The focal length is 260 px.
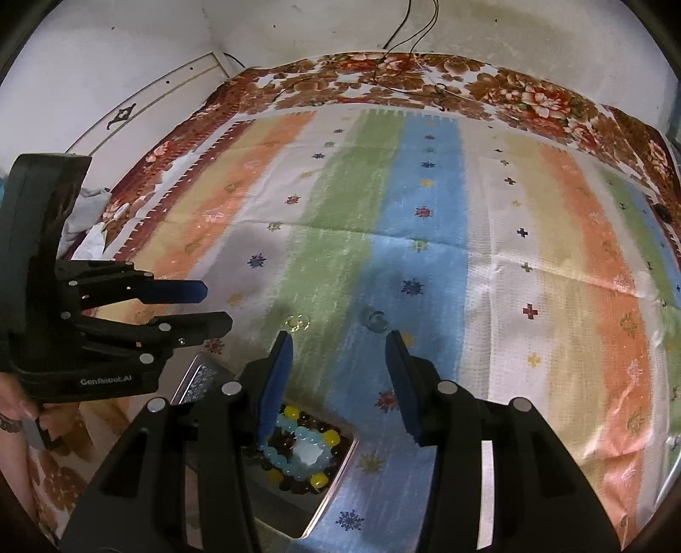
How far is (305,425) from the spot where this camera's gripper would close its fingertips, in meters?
0.111

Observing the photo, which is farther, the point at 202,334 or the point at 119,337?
the point at 202,334

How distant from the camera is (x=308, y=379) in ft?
0.757

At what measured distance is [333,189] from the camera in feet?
1.227

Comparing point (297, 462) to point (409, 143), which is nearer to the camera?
point (297, 462)

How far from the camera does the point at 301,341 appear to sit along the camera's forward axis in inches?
10.01

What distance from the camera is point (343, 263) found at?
297mm

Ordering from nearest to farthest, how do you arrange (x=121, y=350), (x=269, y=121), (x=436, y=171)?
(x=121, y=350)
(x=436, y=171)
(x=269, y=121)

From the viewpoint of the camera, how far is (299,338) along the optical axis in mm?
257

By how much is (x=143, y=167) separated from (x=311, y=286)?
2.410ft

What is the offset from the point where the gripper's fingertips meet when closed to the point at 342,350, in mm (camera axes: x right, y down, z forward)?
(1, 35, 114)

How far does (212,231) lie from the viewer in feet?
1.198

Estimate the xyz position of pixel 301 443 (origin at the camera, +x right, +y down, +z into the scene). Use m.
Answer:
(-0.033, 0.140, 0.184)

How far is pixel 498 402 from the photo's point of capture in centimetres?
18.4

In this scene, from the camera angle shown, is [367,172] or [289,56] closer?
[367,172]

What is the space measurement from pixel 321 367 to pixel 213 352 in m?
0.122

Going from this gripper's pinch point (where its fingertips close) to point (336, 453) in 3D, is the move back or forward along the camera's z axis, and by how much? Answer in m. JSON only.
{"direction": "forward", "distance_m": 0.043}

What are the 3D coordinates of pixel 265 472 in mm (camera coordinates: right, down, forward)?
(-63, 166, 167)

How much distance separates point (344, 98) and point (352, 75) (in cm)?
20.0

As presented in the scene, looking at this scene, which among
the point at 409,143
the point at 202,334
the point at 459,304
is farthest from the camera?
the point at 409,143

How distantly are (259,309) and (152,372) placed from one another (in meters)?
0.193

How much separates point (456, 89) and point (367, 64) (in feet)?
1.145

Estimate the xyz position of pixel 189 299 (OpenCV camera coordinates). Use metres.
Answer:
(-0.113, 0.018, 0.172)

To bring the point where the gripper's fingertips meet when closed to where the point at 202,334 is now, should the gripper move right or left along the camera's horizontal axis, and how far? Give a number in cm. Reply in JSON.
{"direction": "left", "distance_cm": 8.2}

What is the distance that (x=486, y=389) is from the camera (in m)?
0.192

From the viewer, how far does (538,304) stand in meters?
0.231

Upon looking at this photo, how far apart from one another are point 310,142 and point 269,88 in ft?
1.694
